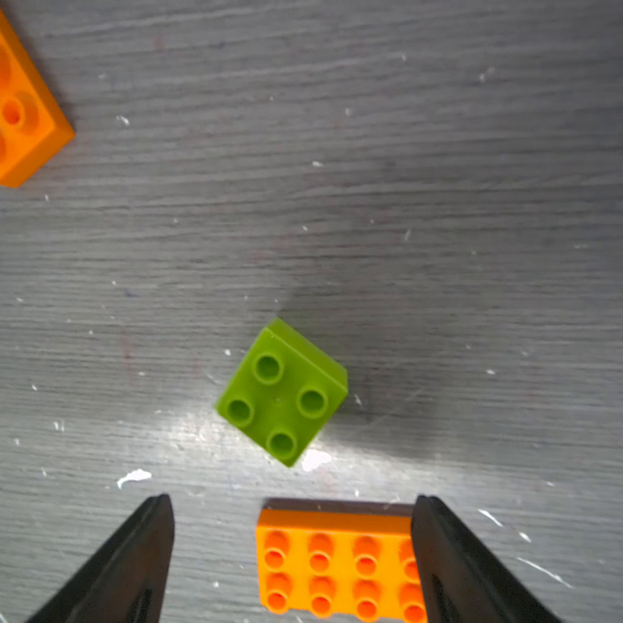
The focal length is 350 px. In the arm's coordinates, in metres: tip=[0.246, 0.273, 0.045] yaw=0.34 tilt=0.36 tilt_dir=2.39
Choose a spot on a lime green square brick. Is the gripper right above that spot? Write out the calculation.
Lime green square brick: pixel (287, 388)
Where the gripper would land: (321, 447)
Offset right in the picture ≈ -0.007 m
Offset up in the picture ≈ 0.028 m
Picture right, in the arm's axes = (cos(yaw), sin(yaw)) = (cos(0.34), sin(0.34)) = (0.943, 0.333)
Picture up, in the arm's axes = (-sin(yaw), cos(yaw)) = (-0.333, 0.943)
Move = offset right · picture right + offset up · picture up = -0.007 · (0.943, 0.333) + 0.028 · (-0.333, 0.943) = (-0.016, 0.024) m
Goal = tip + move = (0.246, 0.273) + (-0.016, 0.024) = (0.230, 0.297) m
Length of the move = √((-0.016)² + 0.024²) = 0.029 m
Lined up (within 0.02 m)? 0.029 ≥ 0.02, so no
